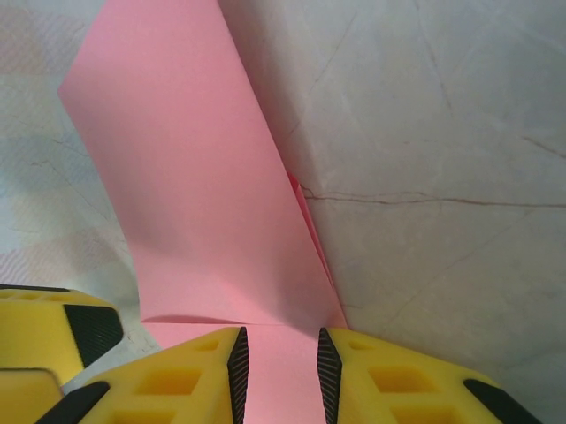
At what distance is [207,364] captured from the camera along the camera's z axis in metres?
0.069

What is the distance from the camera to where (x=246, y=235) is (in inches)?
3.95

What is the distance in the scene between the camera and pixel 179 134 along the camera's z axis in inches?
4.18

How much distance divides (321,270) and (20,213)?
0.824ft

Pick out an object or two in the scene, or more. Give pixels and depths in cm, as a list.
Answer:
- flat sheet (177,177): 11.3 cm

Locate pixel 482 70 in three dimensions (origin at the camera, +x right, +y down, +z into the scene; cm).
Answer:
(3.3, -2.3, 5.5)

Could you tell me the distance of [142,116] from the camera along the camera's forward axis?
0.379ft

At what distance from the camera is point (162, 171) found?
0.117 metres

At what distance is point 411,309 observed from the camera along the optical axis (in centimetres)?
7.5

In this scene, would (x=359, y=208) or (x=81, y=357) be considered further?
(x=81, y=357)

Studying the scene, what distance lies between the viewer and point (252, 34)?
8.1 cm

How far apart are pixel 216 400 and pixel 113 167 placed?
110 millimetres

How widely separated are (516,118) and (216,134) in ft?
0.228

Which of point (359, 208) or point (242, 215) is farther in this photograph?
point (242, 215)

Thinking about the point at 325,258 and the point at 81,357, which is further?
the point at 81,357

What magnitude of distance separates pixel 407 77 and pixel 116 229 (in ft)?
0.447

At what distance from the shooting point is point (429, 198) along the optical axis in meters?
0.066

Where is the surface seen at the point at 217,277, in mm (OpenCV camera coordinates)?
(-21, 22, 116)
